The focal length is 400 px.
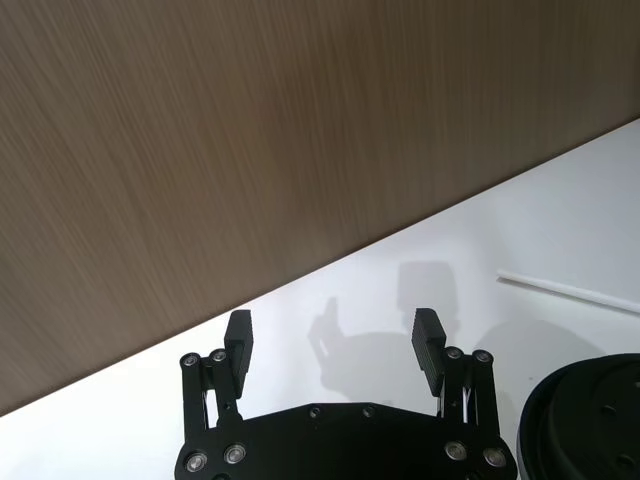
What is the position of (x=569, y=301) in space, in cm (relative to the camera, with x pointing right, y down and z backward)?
(20.0, 4.8, -31.2)

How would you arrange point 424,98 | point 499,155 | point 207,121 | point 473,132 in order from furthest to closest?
point 499,155, point 473,132, point 424,98, point 207,121

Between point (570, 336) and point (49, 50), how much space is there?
0.414 m

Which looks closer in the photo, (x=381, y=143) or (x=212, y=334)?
(x=212, y=334)

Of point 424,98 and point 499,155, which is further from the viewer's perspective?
point 499,155

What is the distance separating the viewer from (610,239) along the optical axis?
0.368 m

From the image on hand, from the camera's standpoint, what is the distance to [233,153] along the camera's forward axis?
1.126 ft

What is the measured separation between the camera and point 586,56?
1.600 feet

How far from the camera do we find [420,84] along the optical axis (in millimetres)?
399

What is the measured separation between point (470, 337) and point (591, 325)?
8.6cm

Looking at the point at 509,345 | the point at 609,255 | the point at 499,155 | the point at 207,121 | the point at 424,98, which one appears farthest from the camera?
the point at 499,155

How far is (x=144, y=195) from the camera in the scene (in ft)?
1.064

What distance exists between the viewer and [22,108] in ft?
0.874

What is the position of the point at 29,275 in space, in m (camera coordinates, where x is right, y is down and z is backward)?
(-0.230, 0.027, -0.309)

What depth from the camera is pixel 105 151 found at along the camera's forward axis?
0.299 metres

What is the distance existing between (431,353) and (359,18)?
0.307 meters

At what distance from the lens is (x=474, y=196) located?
0.491 meters

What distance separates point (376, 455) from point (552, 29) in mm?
519

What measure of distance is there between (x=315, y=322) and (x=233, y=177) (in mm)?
150

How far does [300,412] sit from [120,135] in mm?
267

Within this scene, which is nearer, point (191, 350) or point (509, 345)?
point (509, 345)

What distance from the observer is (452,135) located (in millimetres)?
444

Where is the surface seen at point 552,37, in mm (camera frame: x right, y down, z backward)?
(271, -237, -451)
